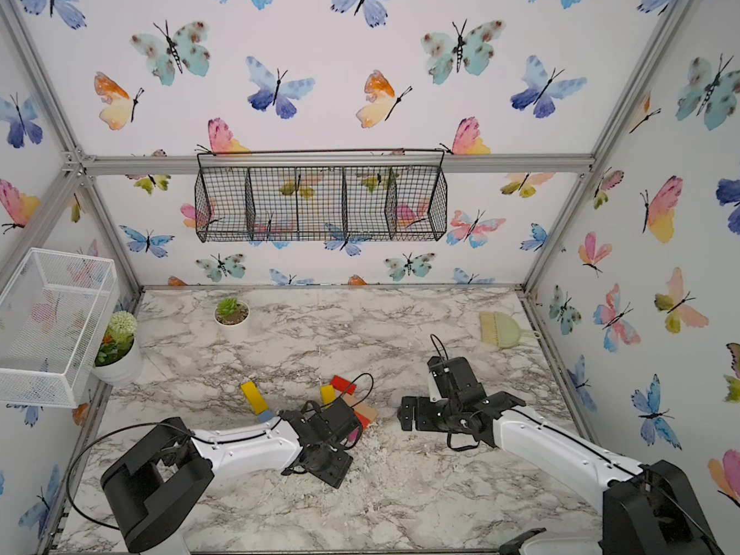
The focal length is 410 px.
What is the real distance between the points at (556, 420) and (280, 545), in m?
0.685
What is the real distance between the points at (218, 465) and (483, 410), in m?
0.395
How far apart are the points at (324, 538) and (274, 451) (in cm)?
34.7
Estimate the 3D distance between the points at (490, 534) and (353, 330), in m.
0.564
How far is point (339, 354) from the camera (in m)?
1.088
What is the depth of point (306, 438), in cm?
63.7
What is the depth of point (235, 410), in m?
0.983
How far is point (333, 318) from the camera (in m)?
1.166
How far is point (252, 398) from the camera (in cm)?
99.5
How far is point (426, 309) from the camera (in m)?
1.185
